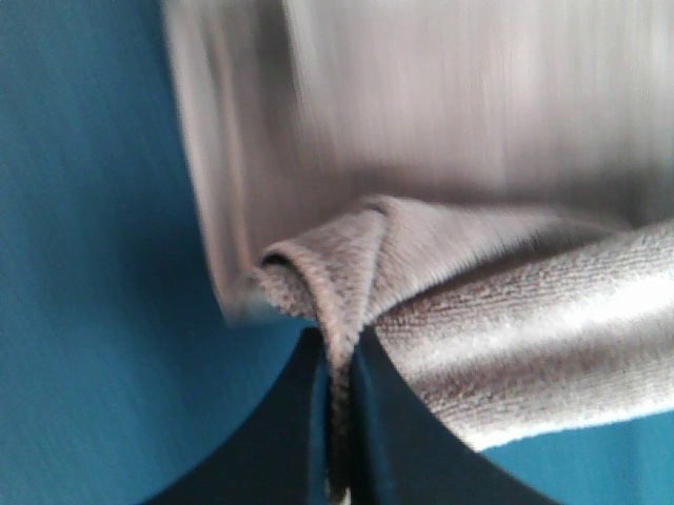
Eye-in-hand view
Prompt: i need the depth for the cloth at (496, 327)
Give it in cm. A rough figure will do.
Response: 16 cm.

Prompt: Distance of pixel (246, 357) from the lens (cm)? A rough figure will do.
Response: 18 cm.

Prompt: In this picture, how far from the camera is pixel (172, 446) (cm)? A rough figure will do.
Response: 18 cm.

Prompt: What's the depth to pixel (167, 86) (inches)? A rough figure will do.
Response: 7 in.

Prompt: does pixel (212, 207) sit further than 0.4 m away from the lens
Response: No.

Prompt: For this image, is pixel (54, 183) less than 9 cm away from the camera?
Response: No.

